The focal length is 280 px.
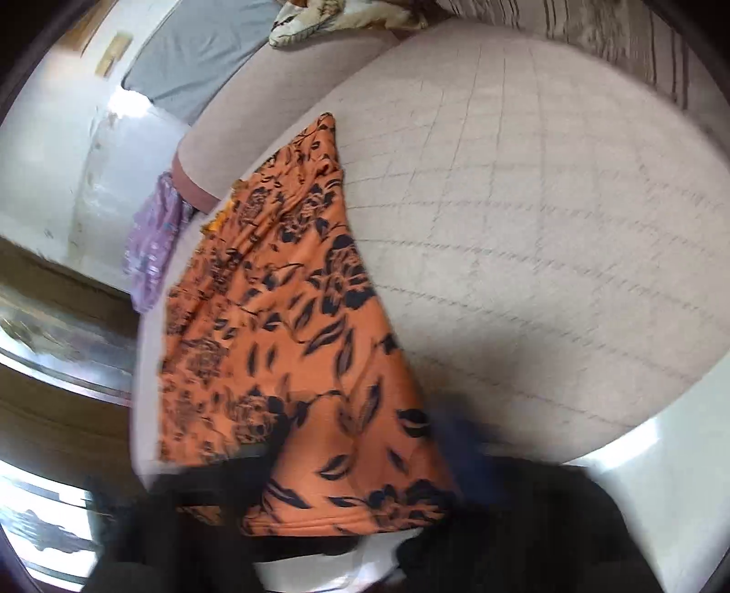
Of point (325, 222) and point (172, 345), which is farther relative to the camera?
point (172, 345)

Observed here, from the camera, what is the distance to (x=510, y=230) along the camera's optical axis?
149mm

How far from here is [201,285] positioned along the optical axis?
1.419ft

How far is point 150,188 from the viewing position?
798 millimetres

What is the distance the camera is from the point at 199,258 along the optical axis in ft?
1.60

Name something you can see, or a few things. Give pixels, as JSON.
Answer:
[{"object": "grey cushion", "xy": [200, 49]}]

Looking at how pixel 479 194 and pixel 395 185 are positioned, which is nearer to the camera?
pixel 479 194

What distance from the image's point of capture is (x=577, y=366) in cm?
10.9

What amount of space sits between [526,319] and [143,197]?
1349 millimetres

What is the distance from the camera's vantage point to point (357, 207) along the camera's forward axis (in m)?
0.25

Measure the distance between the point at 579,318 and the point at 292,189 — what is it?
345mm

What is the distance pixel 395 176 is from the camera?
0.23 meters

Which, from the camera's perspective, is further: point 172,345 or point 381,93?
point 172,345

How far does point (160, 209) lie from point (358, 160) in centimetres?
77.0

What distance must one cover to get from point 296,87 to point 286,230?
0.48 m

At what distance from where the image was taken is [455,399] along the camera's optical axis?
0.14 meters

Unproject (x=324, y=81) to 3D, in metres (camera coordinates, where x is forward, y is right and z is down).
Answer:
(0.476, -0.102, -0.555)

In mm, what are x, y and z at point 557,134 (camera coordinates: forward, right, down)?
(139, 142, -138)
